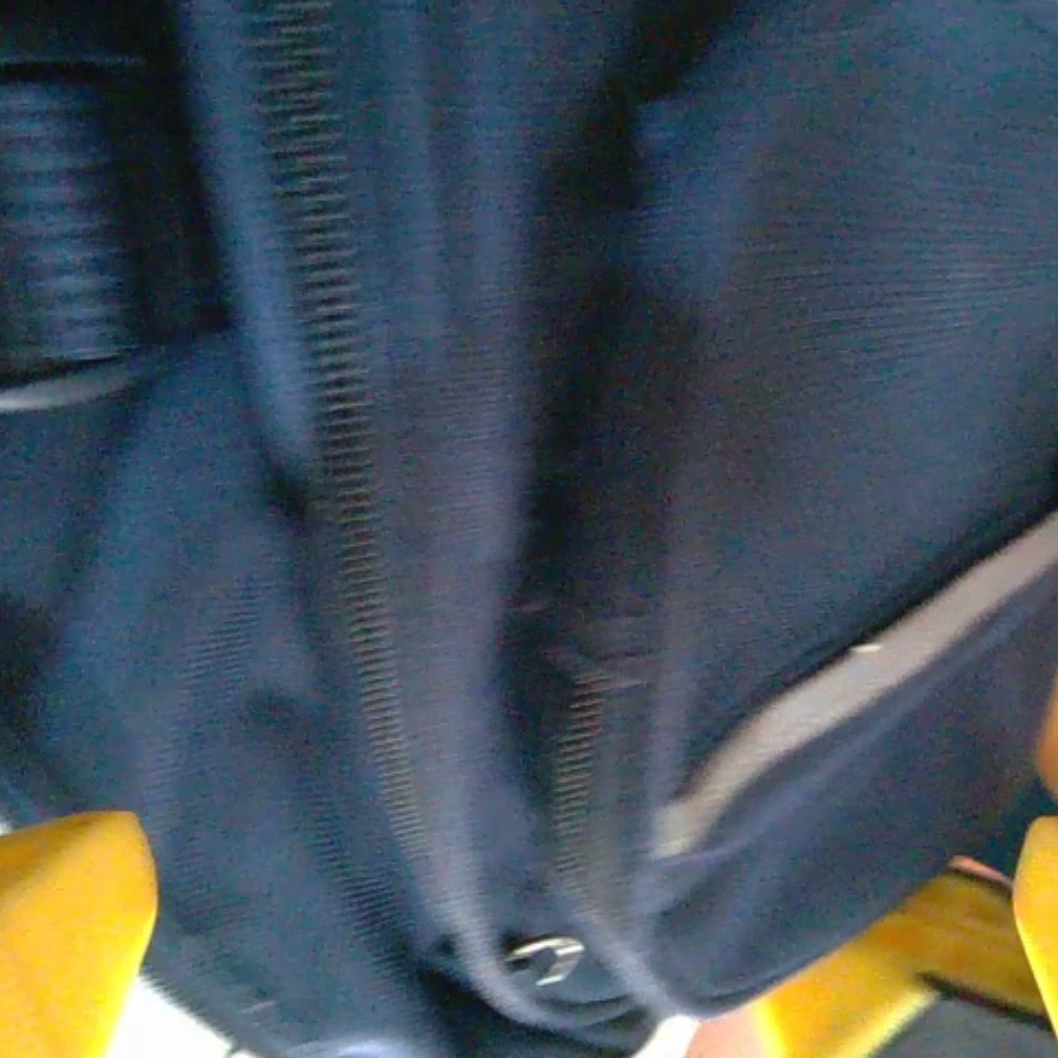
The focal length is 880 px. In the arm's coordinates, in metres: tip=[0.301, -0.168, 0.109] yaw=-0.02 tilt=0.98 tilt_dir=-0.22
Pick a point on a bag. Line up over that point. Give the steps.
Bag: at (393, 501)
Where the gripper would land: (431, 766)
Offset right in the picture ≈ 0.004 m
Offset up in the picture ≈ 0.032 m
Picture right, in the arm's axes = (cos(yaw), sin(yaw)) = (cos(-0.02), sin(-0.02)) = (1.000, -0.020)
Picture up, in the arm's axes = (-sin(yaw), cos(yaw)) = (0.020, 1.000)
Move = offset right · picture right + offset up · picture up = 0.004 · (1.000, -0.020) + 0.032 · (0.020, 1.000) = (0.005, 0.032) m
Target = tip + move = (0.301, -0.168) + (0.005, 0.032) = (0.306, -0.136) m
Distance to move = √(0.005² + 0.032²) = 0.032 m
Lined up before the move (within 0.02 m)? 0.032 ≥ 0.02, so no
